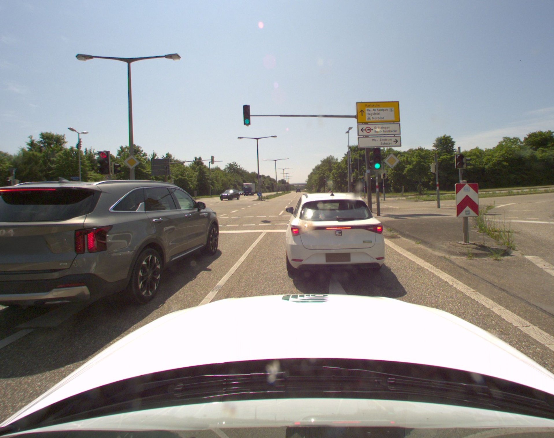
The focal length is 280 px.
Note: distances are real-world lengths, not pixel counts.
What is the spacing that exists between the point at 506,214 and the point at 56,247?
1648 cm

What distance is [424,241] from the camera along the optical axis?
273 inches

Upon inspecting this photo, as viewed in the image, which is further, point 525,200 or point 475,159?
point 475,159

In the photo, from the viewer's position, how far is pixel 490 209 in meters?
15.5

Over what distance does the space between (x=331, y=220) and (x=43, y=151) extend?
62621 millimetres

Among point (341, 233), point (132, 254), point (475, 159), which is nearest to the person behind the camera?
point (132, 254)

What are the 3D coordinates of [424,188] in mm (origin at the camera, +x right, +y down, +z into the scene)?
(29854, -5881, 53657)

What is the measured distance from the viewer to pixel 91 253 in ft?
10.9

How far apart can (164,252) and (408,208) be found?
1685 centimetres

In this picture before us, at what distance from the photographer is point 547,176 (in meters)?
49.9

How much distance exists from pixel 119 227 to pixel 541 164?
73.9m

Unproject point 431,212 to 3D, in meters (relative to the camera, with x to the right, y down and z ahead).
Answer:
(8.53, -0.36, 14.77)

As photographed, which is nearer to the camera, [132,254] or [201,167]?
[132,254]

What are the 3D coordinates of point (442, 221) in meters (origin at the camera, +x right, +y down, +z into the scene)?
(6.29, 0.10, 10.16)

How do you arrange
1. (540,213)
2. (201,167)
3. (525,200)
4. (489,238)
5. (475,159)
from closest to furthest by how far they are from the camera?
(489,238), (540,213), (525,200), (475,159), (201,167)

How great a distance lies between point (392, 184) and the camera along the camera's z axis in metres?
54.9

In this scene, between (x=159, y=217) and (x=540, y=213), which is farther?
(x=540, y=213)

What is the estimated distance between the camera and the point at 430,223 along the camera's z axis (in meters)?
9.86

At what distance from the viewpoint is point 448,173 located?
49531 mm

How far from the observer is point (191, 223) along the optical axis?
5.63m

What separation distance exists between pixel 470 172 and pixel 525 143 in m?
20.8

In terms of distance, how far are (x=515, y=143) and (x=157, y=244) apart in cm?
7284

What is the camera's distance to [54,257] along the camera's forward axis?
329cm
